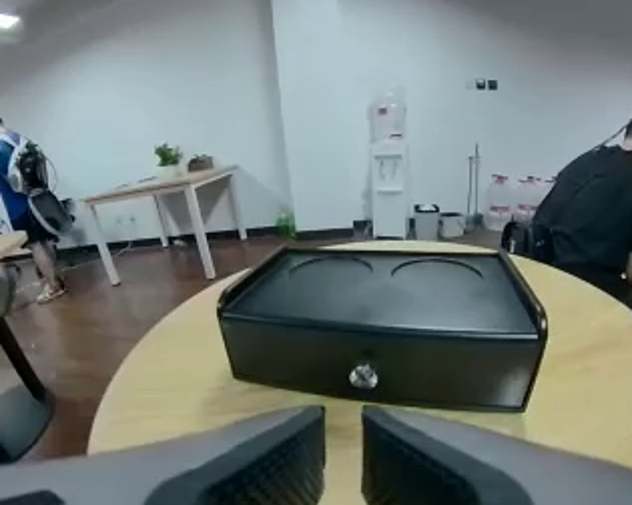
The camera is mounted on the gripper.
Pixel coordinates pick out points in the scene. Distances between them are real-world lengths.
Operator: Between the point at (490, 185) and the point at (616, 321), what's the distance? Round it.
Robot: 274 cm
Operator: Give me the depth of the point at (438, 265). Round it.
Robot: 25 cm
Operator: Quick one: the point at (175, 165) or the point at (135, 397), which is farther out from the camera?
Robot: the point at (175, 165)
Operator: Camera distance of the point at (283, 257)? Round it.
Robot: 25 cm
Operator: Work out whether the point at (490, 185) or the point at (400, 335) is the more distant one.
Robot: the point at (490, 185)
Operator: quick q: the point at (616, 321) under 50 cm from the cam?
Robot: yes
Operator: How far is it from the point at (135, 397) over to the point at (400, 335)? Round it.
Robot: 23 cm
